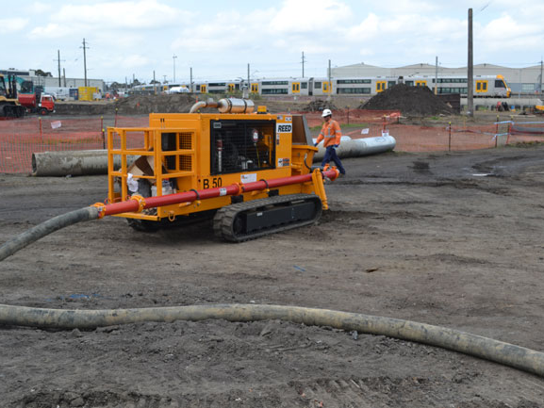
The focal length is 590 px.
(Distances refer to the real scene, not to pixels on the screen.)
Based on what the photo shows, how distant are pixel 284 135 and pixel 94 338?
677cm

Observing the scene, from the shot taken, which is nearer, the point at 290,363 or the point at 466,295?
the point at 290,363

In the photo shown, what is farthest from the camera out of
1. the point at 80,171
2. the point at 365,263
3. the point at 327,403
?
the point at 80,171

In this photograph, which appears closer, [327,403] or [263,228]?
[327,403]

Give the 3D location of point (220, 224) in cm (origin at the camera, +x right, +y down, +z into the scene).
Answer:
(-82, 33, 933)

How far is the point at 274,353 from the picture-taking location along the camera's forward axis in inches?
189

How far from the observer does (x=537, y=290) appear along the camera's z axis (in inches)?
273

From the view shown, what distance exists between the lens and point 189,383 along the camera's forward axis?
169 inches

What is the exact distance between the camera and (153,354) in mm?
4742

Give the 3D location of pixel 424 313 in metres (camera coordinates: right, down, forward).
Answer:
(1.59, 1.14, 6.14)

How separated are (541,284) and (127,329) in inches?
196

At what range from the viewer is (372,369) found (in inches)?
181

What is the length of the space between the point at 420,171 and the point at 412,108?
102 feet

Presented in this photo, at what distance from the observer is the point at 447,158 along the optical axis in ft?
73.9

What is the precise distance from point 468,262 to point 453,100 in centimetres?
4849

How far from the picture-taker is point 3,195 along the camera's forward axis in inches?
527

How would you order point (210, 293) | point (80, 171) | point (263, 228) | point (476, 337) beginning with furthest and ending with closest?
point (80, 171) → point (263, 228) → point (210, 293) → point (476, 337)

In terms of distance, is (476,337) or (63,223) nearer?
(476,337)

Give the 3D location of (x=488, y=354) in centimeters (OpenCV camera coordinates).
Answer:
(172, 120, 470)

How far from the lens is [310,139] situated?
466 inches

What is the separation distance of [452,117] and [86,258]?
41.9m

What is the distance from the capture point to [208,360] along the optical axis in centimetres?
468

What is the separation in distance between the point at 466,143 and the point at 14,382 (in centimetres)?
2669
